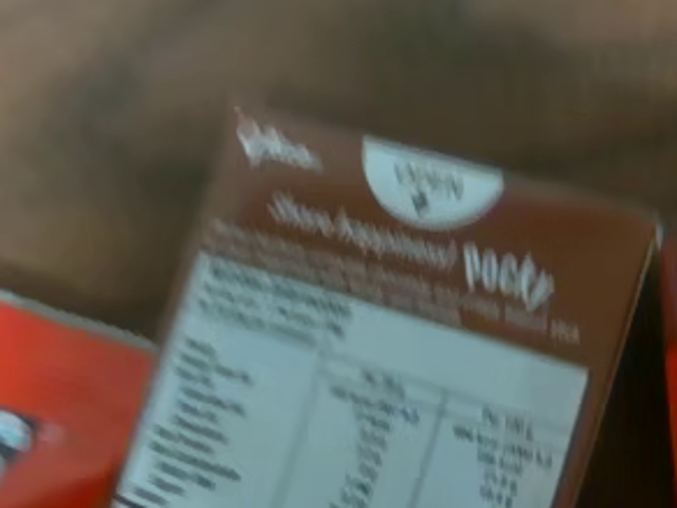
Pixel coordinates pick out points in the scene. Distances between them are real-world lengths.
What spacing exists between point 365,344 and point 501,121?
0.07m

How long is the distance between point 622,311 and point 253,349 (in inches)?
2.50

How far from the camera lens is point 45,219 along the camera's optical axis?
0.585 ft

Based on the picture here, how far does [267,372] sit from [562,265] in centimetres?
5.4

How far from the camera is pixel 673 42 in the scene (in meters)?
0.17

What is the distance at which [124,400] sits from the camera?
0.14m

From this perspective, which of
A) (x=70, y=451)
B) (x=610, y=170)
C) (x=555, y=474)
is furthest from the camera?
(x=610, y=170)

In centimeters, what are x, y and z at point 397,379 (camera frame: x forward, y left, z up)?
(12.9, -1.0, -2.2)

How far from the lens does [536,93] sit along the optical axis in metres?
0.17

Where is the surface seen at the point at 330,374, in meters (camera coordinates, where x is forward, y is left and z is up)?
(0.131, 0.002, -0.021)

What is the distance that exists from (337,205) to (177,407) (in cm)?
4.7

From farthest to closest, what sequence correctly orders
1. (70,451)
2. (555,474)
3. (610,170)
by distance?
(610,170) → (70,451) → (555,474)

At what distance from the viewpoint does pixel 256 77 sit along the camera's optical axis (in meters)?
0.18

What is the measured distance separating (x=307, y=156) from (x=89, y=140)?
0.07m

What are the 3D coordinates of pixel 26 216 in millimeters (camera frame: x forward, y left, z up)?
(179, 75, 9)

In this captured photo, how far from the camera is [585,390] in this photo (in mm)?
124

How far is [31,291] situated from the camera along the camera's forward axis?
17.4 cm

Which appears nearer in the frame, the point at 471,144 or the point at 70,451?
the point at 70,451

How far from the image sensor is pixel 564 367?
4.96 inches

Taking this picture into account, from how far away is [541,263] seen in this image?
13.2 centimetres

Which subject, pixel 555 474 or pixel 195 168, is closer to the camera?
pixel 555 474

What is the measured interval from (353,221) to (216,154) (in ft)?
0.17

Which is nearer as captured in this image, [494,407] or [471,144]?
[494,407]
